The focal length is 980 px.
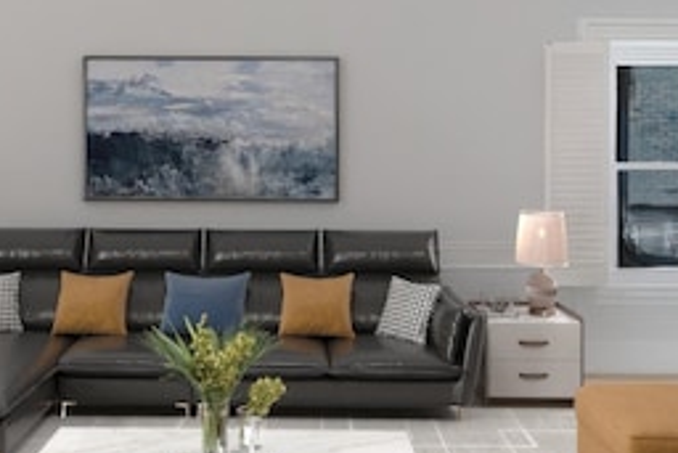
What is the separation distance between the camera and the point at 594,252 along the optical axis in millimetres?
6463

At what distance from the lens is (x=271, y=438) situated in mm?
3676

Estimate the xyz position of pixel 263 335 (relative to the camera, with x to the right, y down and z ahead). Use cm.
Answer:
(-41, 58, 531)

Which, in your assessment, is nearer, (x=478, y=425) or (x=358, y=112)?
(x=478, y=425)

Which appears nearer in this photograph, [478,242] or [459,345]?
[459,345]

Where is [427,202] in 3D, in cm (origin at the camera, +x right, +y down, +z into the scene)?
(55, -16, 638)

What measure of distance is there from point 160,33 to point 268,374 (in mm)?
2424

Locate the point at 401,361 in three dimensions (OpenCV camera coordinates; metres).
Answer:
(0.31, 0.68, 5.13)

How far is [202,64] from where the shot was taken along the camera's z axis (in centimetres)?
616

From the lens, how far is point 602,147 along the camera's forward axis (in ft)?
21.1

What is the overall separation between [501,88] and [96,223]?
2731 millimetres

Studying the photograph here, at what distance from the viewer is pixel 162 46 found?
6.17m

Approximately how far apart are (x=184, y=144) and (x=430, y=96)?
1.60 metres

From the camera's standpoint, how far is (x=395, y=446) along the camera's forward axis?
360 centimetres

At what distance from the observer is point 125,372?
16.6ft

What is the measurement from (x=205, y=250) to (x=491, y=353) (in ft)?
5.71

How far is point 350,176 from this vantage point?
20.7 feet

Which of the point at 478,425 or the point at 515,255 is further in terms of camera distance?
the point at 515,255

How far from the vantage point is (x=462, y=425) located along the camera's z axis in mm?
5226

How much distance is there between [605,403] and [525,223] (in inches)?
75.8

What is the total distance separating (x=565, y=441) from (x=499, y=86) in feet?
7.82
